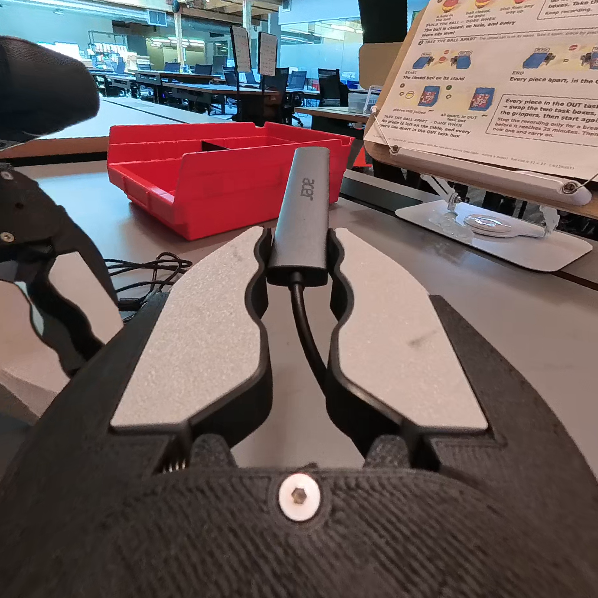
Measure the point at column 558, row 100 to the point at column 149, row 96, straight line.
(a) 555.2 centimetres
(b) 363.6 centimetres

a

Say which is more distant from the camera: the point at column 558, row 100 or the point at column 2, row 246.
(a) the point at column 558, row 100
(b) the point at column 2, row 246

a

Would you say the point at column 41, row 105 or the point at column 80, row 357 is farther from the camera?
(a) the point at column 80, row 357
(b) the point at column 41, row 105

a

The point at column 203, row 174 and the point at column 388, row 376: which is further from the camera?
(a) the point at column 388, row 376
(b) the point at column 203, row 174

b

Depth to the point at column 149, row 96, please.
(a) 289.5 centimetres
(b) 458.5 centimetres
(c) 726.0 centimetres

b

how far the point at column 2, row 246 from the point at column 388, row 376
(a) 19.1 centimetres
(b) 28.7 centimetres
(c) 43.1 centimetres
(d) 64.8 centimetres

a

